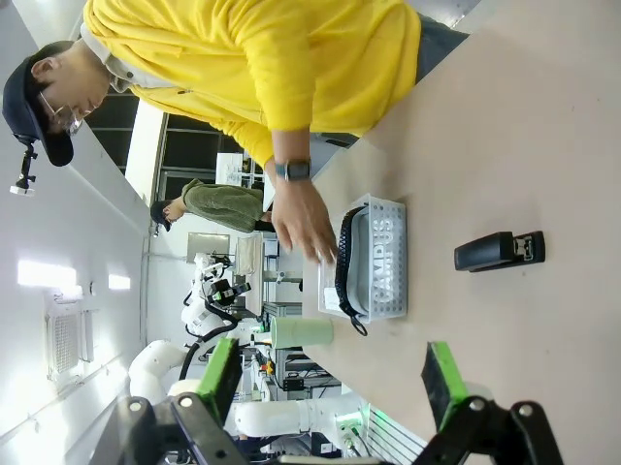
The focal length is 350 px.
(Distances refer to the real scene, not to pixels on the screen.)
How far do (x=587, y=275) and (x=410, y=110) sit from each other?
1.207 ft

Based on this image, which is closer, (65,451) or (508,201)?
(508,201)

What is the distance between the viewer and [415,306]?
0.500 metres

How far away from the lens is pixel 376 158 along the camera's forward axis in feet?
2.056

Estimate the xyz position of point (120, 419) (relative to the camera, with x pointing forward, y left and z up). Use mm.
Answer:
(80, 50, -48)

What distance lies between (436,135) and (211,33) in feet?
1.150

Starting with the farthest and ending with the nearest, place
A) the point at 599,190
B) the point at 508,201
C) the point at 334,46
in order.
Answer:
1. the point at 334,46
2. the point at 508,201
3. the point at 599,190

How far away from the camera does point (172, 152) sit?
399.1 centimetres

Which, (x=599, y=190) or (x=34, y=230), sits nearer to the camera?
(x=599, y=190)

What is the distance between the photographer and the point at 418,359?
48.0 centimetres

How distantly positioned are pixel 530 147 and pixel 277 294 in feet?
6.330

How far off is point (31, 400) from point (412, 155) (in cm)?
262.3

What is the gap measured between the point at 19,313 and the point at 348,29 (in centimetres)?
247.9

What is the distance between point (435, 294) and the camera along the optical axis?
45.8cm

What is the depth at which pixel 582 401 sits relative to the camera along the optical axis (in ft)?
0.756

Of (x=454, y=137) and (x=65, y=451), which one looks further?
(x=65, y=451)

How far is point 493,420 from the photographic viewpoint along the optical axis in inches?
3.43

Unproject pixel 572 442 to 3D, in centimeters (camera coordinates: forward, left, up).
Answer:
(22.8, -26.2, -19.3)

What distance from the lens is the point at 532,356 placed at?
0.983ft

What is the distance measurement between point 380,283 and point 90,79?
1.928ft

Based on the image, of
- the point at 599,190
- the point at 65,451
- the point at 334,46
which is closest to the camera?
the point at 599,190

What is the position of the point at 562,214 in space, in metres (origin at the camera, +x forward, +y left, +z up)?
(0.275, -0.248, 0.028)

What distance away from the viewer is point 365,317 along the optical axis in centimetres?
51.2
